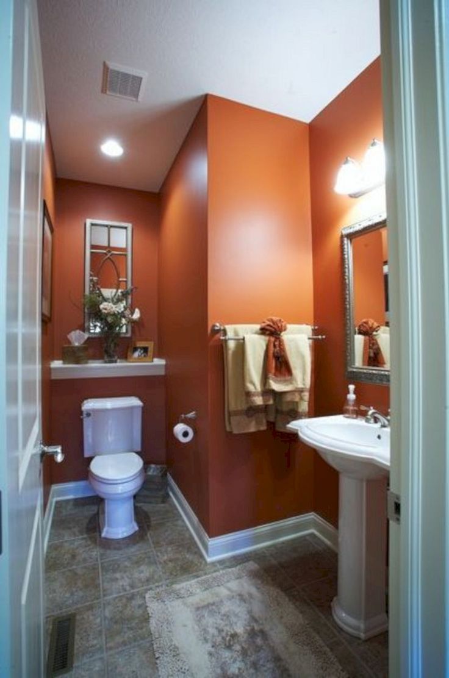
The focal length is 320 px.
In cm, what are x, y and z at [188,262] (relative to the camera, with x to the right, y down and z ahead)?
(-24, -51, 215)

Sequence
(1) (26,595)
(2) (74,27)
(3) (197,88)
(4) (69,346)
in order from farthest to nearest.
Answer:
(4) (69,346) > (3) (197,88) > (2) (74,27) > (1) (26,595)

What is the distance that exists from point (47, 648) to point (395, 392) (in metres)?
1.69

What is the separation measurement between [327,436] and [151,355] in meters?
1.93

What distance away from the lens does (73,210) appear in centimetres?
281

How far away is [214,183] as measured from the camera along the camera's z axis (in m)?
1.82

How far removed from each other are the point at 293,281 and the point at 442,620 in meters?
1.74

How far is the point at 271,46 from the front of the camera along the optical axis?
5.09 ft

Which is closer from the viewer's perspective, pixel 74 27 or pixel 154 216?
pixel 74 27

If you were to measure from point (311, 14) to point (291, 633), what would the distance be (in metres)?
2.68

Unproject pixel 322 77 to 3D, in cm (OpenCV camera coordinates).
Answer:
(53, -142, 174)

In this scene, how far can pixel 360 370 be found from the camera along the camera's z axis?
1726 mm

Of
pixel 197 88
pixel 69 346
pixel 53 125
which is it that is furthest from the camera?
pixel 69 346

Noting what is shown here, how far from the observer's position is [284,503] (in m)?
2.03

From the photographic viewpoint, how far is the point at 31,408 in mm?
851

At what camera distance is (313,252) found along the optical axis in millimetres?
2100

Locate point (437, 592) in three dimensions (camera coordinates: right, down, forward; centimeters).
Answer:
(36, 43, 54)

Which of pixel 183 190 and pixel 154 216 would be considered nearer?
pixel 183 190

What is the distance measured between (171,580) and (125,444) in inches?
42.1

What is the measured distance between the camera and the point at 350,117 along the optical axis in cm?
179

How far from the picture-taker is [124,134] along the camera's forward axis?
2211 millimetres

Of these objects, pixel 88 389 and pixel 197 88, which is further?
pixel 88 389

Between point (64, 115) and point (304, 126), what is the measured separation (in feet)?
5.04
